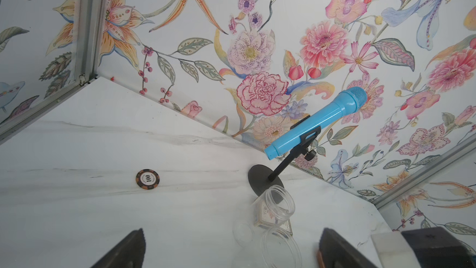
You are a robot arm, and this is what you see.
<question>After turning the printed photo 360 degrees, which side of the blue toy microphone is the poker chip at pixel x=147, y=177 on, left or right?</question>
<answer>left</answer>
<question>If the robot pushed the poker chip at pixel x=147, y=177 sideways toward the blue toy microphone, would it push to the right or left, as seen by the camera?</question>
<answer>right</answer>
